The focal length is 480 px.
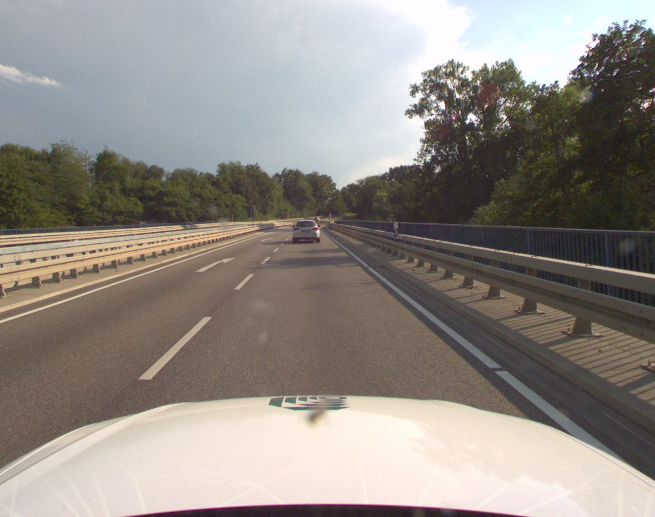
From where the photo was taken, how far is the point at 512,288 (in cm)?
697

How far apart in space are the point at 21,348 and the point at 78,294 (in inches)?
173

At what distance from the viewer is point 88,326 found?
685cm

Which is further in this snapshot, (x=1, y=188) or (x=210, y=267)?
(x=1, y=188)

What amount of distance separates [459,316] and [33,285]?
8.92m

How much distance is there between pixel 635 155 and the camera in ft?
79.0

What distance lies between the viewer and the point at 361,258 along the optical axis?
1697cm

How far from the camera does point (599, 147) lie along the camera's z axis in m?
25.5

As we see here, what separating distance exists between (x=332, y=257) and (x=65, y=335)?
40.2ft

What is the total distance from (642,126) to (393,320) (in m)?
24.2

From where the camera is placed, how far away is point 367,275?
1243cm

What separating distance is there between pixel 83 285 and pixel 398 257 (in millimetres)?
9721

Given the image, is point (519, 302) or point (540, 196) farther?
point (540, 196)

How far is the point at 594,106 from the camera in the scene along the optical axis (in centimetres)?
2569

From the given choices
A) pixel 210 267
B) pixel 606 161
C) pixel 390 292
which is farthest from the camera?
pixel 606 161

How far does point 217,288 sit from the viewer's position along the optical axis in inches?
413

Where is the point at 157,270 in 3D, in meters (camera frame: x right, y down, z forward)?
(-5.10, 0.33, 14.07)

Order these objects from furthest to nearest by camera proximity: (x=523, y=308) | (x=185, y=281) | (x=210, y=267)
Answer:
(x=210, y=267) → (x=185, y=281) → (x=523, y=308)

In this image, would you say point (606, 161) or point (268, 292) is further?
point (606, 161)

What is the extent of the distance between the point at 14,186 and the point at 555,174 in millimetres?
79089

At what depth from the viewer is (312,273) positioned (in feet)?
43.0

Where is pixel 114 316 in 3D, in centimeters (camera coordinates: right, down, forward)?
(-339, 90, 750)

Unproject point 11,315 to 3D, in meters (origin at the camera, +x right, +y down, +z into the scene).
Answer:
(-5.17, 0.91, 7.63)
